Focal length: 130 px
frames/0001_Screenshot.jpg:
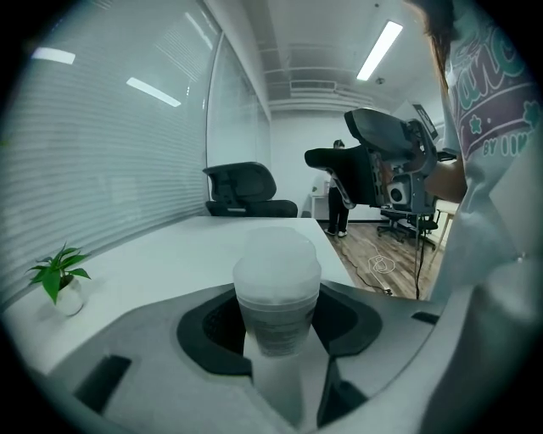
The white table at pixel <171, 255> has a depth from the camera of 226 millimeters.
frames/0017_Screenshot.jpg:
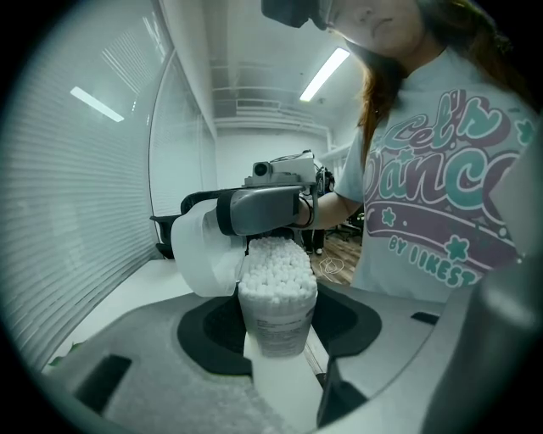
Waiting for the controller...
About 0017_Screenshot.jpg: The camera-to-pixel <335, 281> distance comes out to 1358 millimeters.
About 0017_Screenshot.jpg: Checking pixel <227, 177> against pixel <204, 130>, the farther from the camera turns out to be pixel <227, 177>.
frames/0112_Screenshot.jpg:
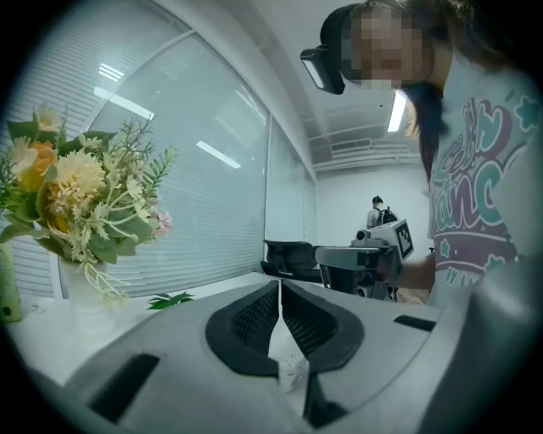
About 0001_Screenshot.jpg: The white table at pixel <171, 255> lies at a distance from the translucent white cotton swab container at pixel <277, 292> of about 282 millimeters.
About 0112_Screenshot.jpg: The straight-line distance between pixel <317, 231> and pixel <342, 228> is 571 millimeters.
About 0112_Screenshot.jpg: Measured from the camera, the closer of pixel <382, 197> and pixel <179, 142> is pixel <179, 142>.
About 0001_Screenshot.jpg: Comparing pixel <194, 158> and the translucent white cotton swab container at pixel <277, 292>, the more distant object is pixel <194, 158>.
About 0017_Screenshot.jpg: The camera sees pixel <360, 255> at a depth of 1822 millimeters.
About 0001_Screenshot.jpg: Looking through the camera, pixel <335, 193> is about 2061 millimeters away.
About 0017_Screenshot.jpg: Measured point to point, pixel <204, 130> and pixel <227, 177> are 1097 millimeters apart.
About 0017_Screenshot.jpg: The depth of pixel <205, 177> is 1705 millimeters.
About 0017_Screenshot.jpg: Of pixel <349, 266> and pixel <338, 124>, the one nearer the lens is pixel <349, 266>.
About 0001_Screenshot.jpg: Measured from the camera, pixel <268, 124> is 2260 millimeters away.
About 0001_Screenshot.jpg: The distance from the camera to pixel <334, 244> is 1948 millimeters.
